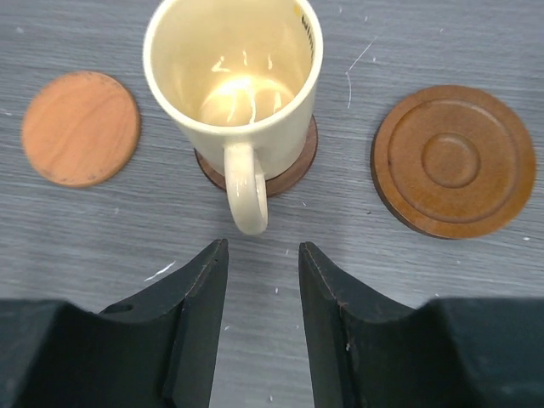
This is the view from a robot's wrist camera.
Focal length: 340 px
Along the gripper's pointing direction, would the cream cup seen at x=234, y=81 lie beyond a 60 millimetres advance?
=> yes
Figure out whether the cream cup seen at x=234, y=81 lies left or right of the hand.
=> left
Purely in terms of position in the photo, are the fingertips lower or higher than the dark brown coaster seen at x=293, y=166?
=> lower
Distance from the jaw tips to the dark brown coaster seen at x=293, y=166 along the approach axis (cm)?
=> roughly 9.1 centimetres
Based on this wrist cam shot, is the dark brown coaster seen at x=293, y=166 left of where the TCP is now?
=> no
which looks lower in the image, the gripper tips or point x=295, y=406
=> point x=295, y=406
